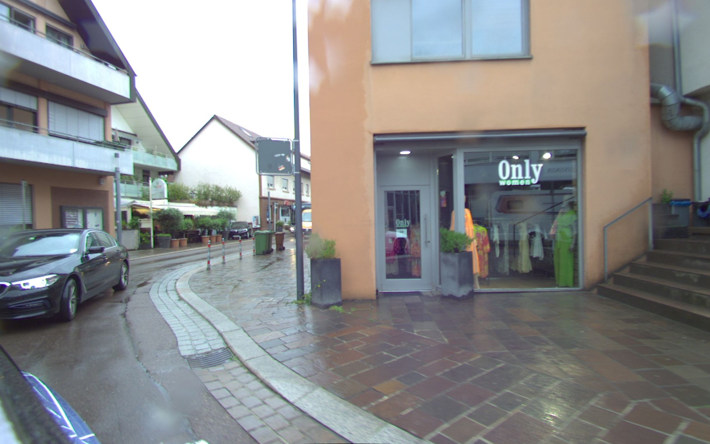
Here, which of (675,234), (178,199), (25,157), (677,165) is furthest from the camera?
(178,199)

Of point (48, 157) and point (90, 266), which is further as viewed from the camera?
point (48, 157)

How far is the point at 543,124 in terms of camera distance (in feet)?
21.2

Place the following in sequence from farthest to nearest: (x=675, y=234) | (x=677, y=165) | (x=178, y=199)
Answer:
(x=178, y=199) > (x=677, y=165) > (x=675, y=234)

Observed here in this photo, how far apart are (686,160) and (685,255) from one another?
237 centimetres

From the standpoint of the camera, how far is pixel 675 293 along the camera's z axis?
198 inches

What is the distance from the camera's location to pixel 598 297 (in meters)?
6.29

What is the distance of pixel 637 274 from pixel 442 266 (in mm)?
3120

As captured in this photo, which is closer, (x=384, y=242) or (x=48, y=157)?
(x=384, y=242)

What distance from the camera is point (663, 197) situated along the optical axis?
267 inches

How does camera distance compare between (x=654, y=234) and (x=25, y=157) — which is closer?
(x=654, y=234)

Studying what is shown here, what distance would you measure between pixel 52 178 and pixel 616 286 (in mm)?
19606

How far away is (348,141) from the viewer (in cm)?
660

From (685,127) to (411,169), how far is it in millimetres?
4937

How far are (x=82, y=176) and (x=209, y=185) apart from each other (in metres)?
18.2

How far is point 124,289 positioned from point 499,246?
8.82m

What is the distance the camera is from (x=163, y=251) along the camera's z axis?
20.8 metres

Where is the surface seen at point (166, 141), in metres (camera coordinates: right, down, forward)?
(-16.71, -6.99, 33.66)

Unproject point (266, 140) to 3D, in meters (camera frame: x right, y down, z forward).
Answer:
(-1.51, -1.41, 6.67)

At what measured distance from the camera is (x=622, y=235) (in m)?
6.42

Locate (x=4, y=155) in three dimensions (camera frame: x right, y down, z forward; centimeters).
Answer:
(-1166, -213, 1248)

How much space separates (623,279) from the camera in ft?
20.3

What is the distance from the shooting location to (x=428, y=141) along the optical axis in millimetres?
6756
